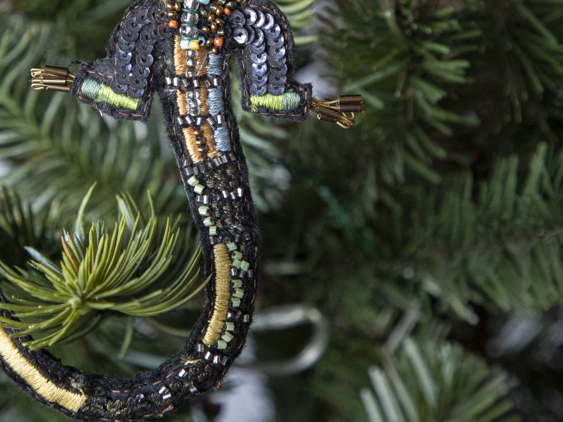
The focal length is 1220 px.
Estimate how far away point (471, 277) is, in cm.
30.2
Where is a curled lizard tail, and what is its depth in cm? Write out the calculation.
Pixel: (145, 384)
Opposite edges: (8, 376), (254, 295)
Span in pixels = sqrt((254 - 8)**2 + (376 - 295)**2) = 259 px
Actual span ~ 5.5 cm
Distance = focal length * actual span / span in pixels = 1220 * 5.5 / 259 = 25.9 cm
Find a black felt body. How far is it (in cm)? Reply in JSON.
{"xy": [228, 173], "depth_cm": 26.1}
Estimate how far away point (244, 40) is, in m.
0.26
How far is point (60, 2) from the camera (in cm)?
35.3
